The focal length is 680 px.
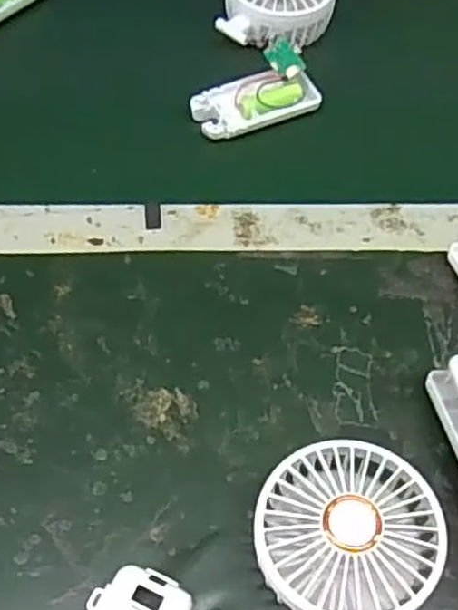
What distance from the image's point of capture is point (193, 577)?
328 millimetres

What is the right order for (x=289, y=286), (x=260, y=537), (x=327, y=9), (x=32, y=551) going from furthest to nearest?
1. (x=327, y=9)
2. (x=289, y=286)
3. (x=32, y=551)
4. (x=260, y=537)

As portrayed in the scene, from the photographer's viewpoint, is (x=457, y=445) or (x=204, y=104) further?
(x=204, y=104)

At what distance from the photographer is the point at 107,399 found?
0.383m

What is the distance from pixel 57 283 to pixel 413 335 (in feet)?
0.733

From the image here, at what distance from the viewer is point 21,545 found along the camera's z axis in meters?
0.335

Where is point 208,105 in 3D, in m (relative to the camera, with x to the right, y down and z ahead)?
(-0.016, -0.150, 0.529)

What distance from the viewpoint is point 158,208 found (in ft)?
1.510

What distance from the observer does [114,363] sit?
39.7cm

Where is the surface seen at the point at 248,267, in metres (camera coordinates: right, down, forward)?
(0.013, -0.023, 0.439)

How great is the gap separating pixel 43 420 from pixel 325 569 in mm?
176

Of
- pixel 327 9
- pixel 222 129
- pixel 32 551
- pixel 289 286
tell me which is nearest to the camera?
pixel 32 551

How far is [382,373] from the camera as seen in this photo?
400 mm

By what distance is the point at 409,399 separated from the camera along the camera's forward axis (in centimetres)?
39.1

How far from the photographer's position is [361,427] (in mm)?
379

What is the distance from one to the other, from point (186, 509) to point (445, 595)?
139 mm

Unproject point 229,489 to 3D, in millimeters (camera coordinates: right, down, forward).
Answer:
(1, 100, 357)

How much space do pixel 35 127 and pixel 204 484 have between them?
325 mm

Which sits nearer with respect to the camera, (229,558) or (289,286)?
(229,558)

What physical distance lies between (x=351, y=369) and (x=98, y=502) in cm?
16.5

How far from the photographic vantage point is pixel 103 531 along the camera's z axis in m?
0.340

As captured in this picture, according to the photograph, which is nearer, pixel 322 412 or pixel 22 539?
pixel 22 539

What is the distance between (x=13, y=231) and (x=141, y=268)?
0.089 meters
